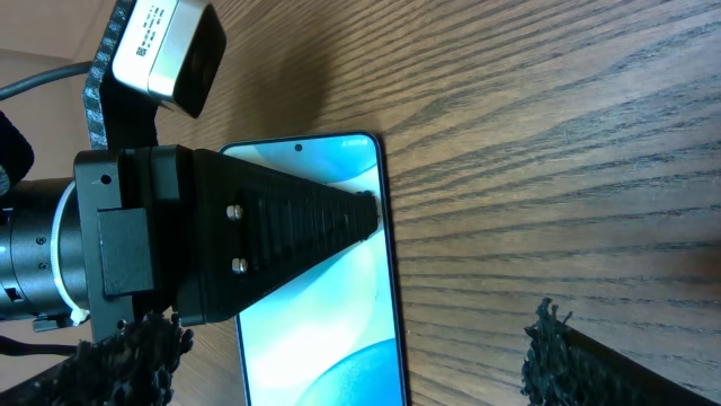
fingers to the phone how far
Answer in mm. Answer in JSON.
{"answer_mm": 90}

